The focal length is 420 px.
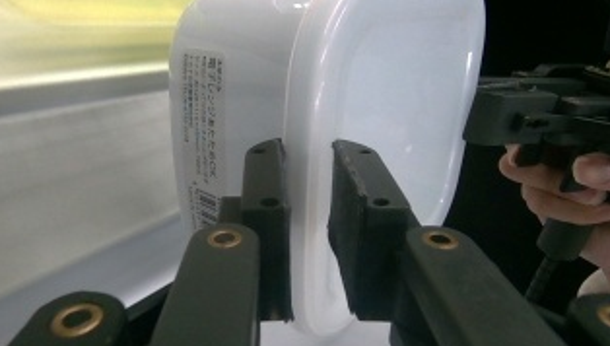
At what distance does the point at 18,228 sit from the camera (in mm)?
287

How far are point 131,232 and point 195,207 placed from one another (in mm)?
192

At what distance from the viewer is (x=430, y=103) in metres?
0.189

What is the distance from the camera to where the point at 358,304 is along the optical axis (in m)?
0.088

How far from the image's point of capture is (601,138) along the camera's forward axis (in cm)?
19.4

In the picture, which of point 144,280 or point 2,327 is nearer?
point 2,327

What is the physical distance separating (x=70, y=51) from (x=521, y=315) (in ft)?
1.471

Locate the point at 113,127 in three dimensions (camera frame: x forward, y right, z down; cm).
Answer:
(38.9, -18.1, -4.3)

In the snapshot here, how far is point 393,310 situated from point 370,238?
1.7cm

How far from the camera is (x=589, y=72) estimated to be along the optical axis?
23.3 centimetres

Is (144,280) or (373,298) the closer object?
(373,298)

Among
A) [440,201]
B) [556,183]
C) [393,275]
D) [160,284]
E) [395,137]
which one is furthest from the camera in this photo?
[160,284]

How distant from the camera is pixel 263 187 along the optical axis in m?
0.090

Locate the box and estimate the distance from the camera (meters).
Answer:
(393, 100), 0.173 meters

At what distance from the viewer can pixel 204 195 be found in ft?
0.565

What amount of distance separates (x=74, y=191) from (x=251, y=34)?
0.857 ft

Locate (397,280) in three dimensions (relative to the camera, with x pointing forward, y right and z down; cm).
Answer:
(8.2, 1.8, 2.1)

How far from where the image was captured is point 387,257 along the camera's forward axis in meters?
0.083
